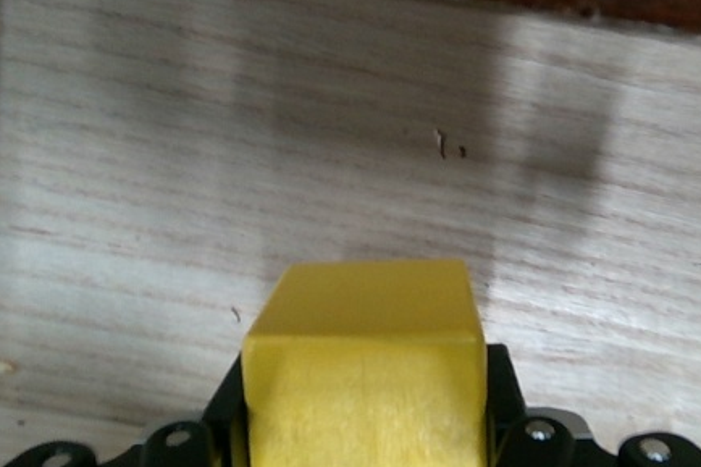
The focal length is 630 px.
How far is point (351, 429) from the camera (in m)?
0.13
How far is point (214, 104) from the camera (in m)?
0.17
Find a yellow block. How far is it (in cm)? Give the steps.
Pixel: (364, 353)
Edges: (246, 395), (485, 395)
Span in pixels = 485 - 246 = 239 px
Physical span ≈ 4.9 cm
Depth = focal length · physical span / span in pixels = 630 · 4.9 / 239 = 12.9 cm
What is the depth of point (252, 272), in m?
0.18
